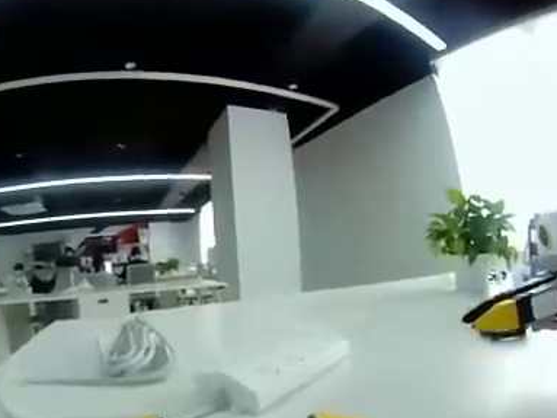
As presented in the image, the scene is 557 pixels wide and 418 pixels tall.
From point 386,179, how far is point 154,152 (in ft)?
10.05

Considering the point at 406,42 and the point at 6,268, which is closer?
the point at 406,42

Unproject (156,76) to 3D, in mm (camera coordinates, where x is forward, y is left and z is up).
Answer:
(2542, 1072, 1303)

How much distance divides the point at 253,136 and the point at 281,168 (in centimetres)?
47.2

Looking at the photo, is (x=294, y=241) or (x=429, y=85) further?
(x=294, y=241)

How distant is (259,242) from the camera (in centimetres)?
316.6

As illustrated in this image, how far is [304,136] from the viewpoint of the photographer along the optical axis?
3794mm

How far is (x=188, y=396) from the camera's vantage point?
0.887ft

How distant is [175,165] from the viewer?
14.843ft

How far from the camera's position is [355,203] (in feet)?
10.43

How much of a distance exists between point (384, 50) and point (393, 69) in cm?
29.4

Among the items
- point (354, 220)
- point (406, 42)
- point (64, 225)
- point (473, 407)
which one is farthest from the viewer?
point (64, 225)

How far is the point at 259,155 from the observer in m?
3.36

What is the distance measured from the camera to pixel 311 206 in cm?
373.9

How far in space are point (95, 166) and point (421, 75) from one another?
4417 mm

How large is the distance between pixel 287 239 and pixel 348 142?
4.226 feet

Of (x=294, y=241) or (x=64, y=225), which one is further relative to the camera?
(x=64, y=225)

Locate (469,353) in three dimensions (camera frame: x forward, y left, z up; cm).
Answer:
(35.1, -29.2, -18.8)

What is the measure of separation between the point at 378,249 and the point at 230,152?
1.82 m

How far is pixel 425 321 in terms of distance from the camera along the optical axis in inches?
22.18

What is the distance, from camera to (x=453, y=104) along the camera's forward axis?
91.07 inches

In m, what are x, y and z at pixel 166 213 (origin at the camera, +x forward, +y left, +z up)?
(4.802, 1.826, -0.037)

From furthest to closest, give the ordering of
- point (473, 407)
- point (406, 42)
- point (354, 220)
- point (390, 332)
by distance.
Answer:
point (354, 220) → point (406, 42) → point (390, 332) → point (473, 407)
